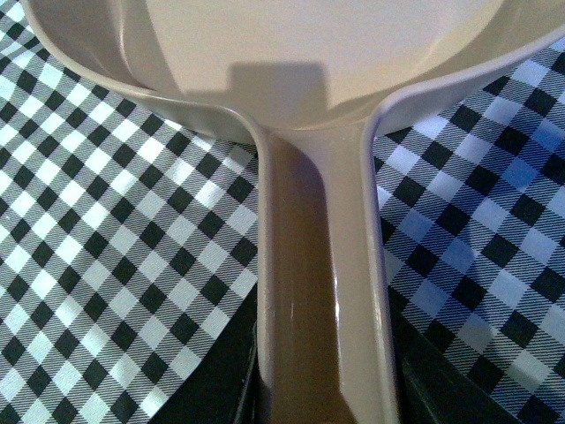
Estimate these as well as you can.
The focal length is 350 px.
depth at pixel (410, 406): 2.7 inches
the dustpan handle at (313, 266) depth value: 3.7 inches
camera proximity pixel (535, 371) vs pixel (29, 366): Pixel (535, 371)
viewer distance to pixel (232, 252): 6.0 inches
